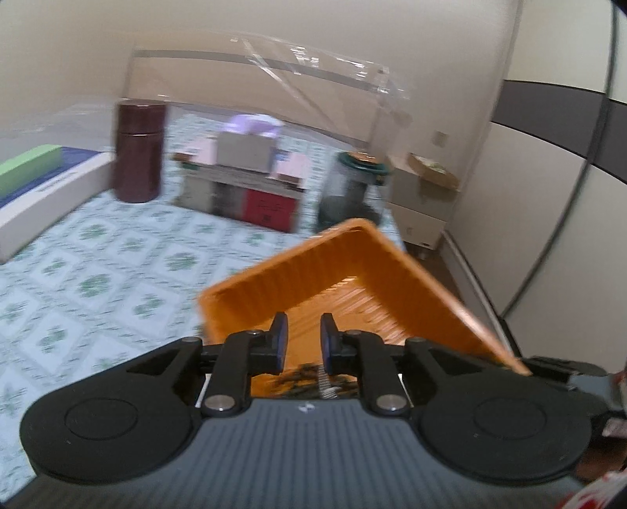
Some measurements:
Which one's nearer, point <233, 109> or point <302, 305>?
point <302, 305>

Can you estimate how far point <472, 177> is from point <117, 70>?
232 cm

Please tell me the depth of point <472, 177> as seen from the camera.
158 cm

Which is closer to the camera if you compare point <105, 177> and point <249, 110>?
point <105, 177>

